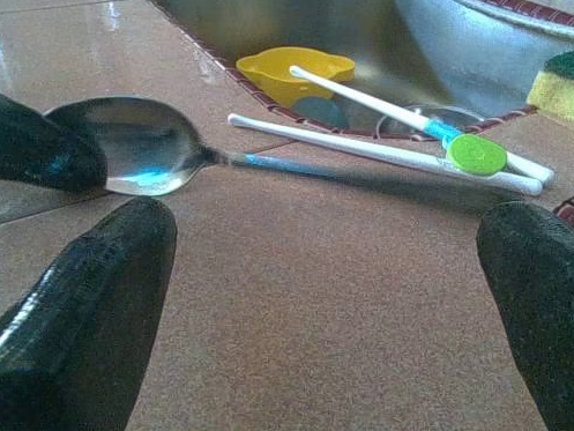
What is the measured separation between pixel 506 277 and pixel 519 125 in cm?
19.8

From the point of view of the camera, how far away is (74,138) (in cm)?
18.4

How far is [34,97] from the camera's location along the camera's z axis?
271 mm

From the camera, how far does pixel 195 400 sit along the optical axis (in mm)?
130

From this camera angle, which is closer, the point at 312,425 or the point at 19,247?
the point at 312,425

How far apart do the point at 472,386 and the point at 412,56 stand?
52.1 centimetres

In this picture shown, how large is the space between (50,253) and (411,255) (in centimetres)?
13.4

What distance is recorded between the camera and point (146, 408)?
128 millimetres

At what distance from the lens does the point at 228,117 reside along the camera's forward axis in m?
0.26

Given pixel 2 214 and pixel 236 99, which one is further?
pixel 236 99

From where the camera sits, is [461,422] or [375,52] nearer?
[461,422]

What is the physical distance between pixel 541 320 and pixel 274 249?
110 millimetres

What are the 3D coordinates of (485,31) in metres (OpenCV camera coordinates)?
(0.209, -0.194, 0.474)

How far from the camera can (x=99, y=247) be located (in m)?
0.07

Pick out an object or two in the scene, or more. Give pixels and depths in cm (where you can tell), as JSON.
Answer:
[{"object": "tiled counter", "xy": [333, 304], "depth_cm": 15.5}, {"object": "yellow bowl", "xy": [289, 71]}, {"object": "sink", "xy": [439, 38], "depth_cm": 53.3}, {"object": "metal spoon", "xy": [149, 149], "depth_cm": 19.9}]

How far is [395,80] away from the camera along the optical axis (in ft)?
1.97

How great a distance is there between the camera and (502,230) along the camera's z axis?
8.7cm

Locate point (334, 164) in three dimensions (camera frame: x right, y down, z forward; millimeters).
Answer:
(22, -24, 219)
